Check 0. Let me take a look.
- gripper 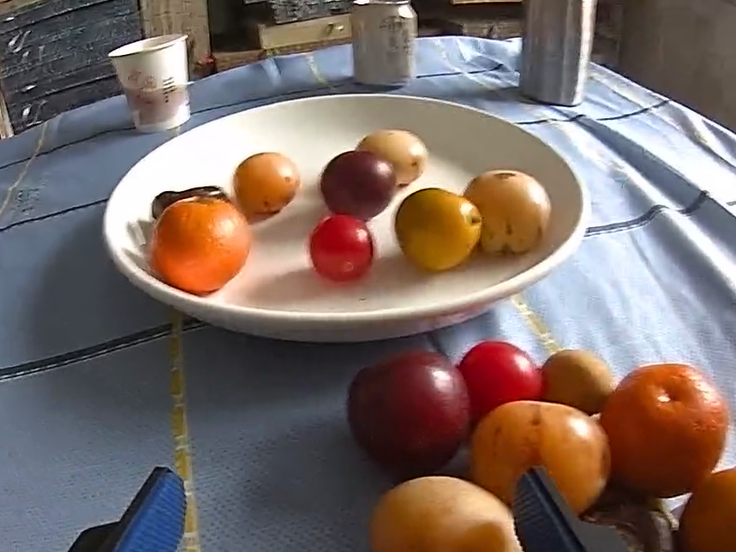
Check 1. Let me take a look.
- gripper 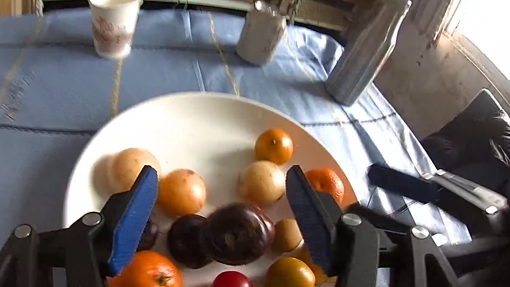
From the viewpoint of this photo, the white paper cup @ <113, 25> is 286 mm away.
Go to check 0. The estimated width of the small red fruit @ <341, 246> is 29 mm.
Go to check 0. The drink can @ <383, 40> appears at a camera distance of 451 mm.
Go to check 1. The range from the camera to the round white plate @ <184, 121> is 248 mm.
